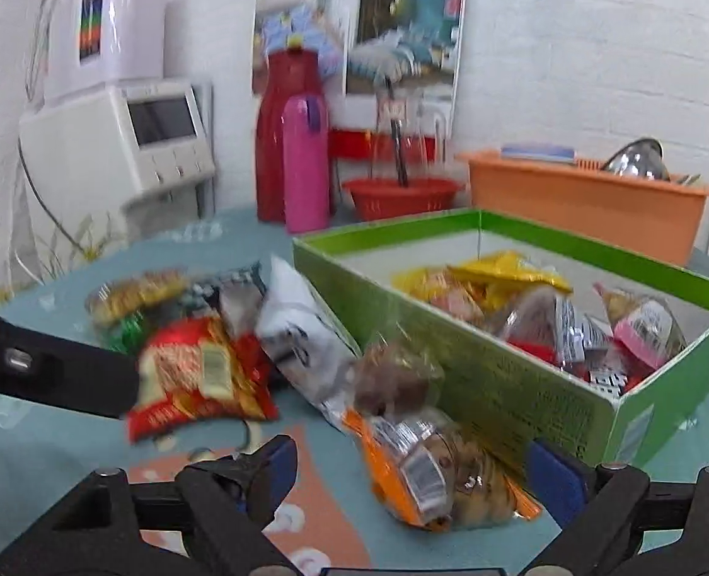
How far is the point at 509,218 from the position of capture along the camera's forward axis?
42.9 cm

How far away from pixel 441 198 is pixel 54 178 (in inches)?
31.13

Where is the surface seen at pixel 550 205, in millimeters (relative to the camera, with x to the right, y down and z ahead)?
(210, -93, 475)

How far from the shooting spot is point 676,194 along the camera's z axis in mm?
403

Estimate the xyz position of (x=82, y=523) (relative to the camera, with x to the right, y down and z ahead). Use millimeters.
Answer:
(-52, 42, 69)

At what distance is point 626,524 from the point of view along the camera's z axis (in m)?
0.062

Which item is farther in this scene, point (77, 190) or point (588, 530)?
point (77, 190)

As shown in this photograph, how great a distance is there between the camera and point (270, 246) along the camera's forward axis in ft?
2.024

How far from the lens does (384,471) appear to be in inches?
6.71

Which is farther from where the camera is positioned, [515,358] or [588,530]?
[515,358]

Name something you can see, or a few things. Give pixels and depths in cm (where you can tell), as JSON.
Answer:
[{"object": "orange-and-clear pack", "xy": [443, 472]}, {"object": "white pack", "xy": [299, 333], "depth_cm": 23.7}, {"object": "green box", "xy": [537, 396], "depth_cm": 17.6}, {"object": "red pack", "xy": [198, 377], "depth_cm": 25.5}]

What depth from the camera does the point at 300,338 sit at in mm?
238

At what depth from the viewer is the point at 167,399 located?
0.253m

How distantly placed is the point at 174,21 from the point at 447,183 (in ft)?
2.354

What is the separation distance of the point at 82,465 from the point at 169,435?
0.057 m

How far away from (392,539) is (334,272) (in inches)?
6.92

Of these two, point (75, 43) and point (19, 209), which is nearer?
point (75, 43)

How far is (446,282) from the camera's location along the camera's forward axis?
1.074ft
